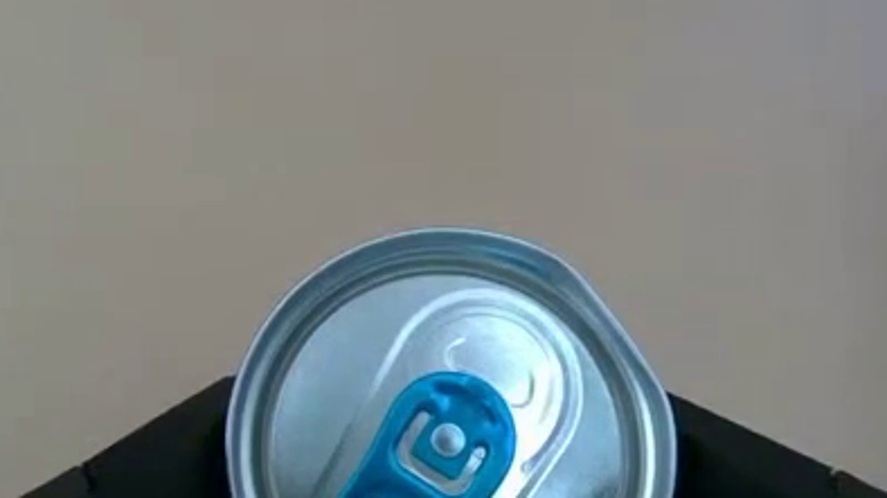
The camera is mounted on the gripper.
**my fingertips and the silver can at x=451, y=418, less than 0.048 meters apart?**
Yes

